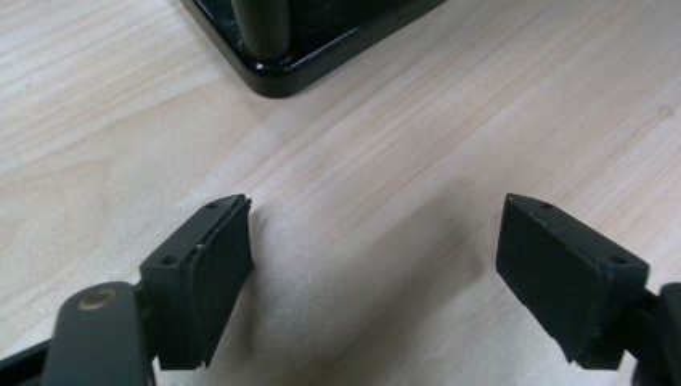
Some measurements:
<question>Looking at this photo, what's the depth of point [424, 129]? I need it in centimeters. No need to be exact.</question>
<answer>12 cm</answer>
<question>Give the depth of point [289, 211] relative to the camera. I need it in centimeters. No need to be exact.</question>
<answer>11 cm</answer>
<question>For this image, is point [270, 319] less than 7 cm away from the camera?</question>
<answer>nope</answer>
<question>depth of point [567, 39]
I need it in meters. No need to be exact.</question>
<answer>0.14 m</answer>
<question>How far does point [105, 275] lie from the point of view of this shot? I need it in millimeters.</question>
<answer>99 mm</answer>
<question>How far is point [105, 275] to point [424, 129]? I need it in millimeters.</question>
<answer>109 mm</answer>
